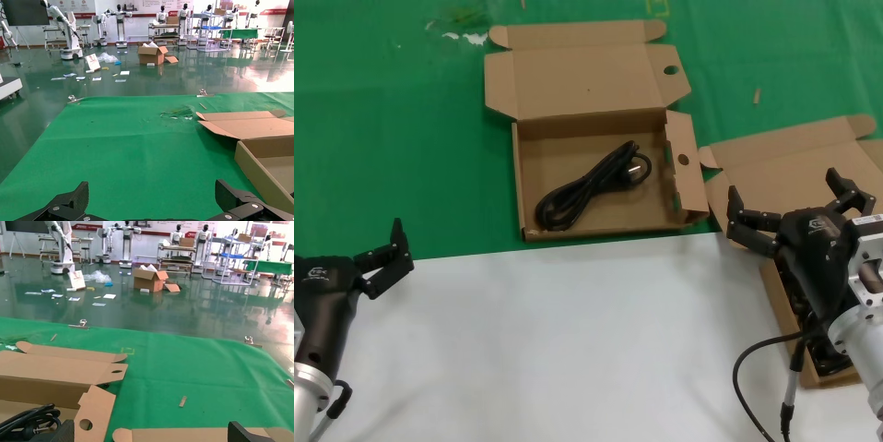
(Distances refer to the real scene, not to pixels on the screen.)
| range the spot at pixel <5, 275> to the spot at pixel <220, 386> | 5007 mm |
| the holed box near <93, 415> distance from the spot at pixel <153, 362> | 275 mm |
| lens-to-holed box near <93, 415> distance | 323 mm |
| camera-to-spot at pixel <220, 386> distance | 507 mm |
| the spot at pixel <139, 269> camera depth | 4142 mm |
